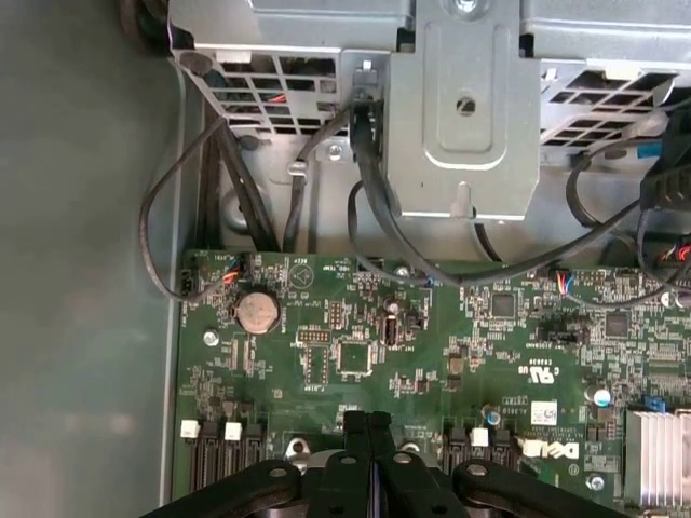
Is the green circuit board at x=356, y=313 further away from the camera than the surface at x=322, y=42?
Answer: Yes
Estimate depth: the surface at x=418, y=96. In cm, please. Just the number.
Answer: 13.6
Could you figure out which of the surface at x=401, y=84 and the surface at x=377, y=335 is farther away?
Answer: surface at x=377, y=335
